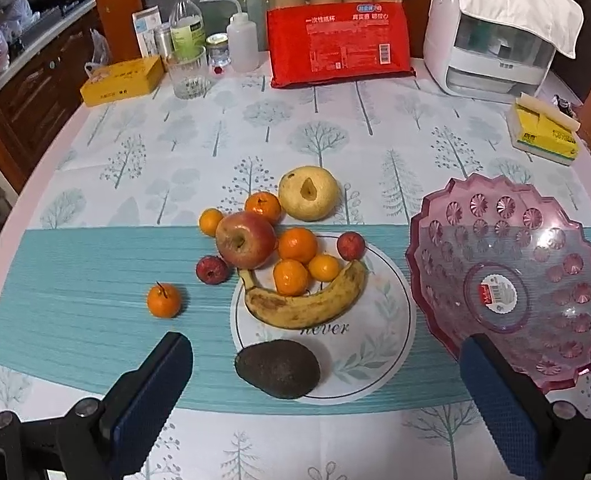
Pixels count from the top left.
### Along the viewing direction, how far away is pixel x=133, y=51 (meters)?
About 0.720 meters.

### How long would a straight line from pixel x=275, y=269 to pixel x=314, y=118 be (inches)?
About 12.3 inches.

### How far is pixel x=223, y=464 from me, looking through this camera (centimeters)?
About 28.1 centimeters.

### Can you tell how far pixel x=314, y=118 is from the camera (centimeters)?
About 56.2 centimeters.

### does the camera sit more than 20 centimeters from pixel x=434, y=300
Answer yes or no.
Yes.

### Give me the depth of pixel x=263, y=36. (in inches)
About 26.4 inches.

